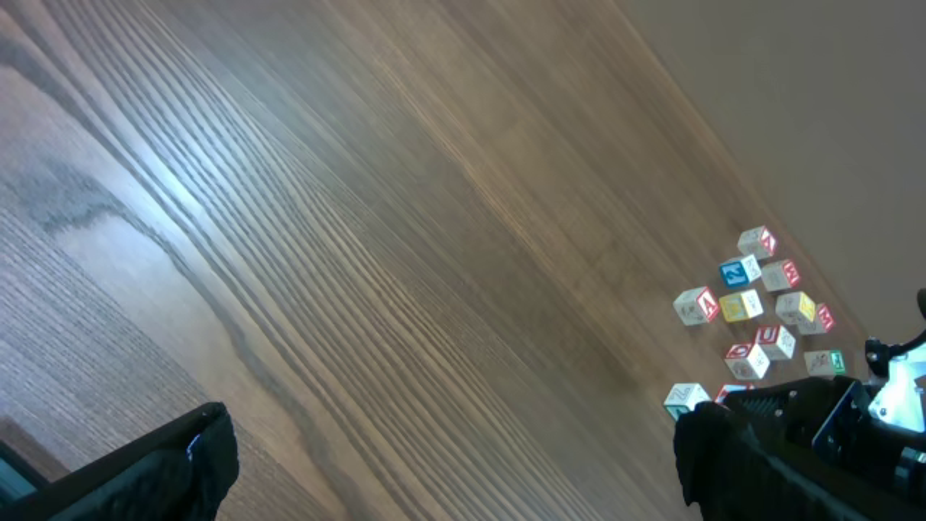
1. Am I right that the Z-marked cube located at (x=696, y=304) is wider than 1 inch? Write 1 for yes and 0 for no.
1
